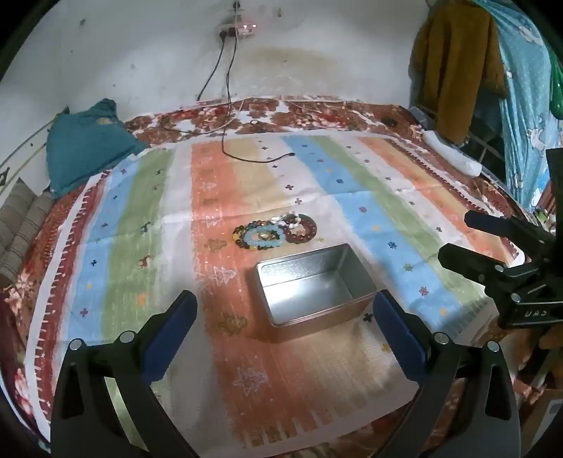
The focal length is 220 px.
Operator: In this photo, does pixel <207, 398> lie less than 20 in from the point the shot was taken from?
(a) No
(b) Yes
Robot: b
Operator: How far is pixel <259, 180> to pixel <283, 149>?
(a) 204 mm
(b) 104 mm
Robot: a
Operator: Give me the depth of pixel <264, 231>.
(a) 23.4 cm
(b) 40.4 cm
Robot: b
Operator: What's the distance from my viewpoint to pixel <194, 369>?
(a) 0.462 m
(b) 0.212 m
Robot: b
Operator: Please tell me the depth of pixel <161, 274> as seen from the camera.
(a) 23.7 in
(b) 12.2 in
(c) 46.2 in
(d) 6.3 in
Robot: b
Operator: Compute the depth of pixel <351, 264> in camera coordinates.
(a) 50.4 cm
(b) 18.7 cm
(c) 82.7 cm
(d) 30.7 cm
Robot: d
